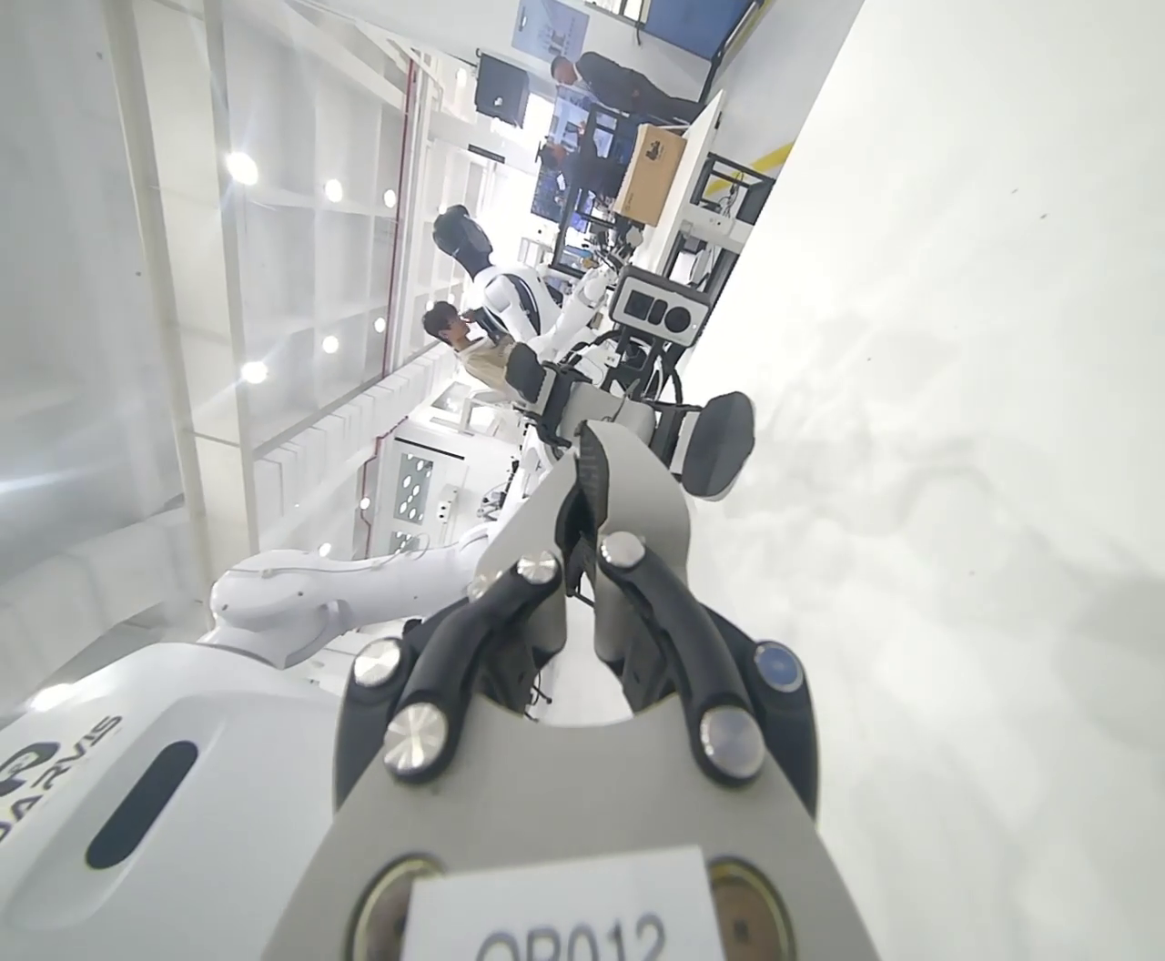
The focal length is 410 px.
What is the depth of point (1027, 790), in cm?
12.6
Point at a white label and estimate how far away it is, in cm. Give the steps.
Location: (644, 905)
Edge pixels: (410, 903), (712, 903)
Apparent span = 712 − 410 = 302 px
Real span ≈ 3.2 cm
Depth = focal length × real span ÷ apparent span = 410 × 3.2 ÷ 302 = 4.3 cm
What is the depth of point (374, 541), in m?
5.20
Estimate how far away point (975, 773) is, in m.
0.14
